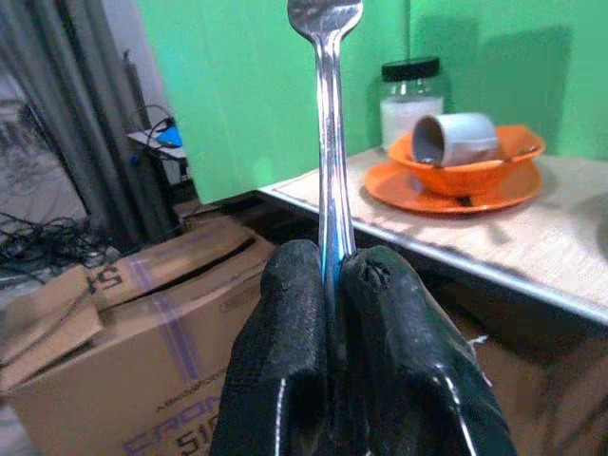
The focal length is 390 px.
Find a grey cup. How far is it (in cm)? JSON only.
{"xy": [462, 139], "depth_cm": 46.5}
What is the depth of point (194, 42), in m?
0.55
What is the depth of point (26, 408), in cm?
54.4
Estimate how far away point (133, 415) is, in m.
0.64
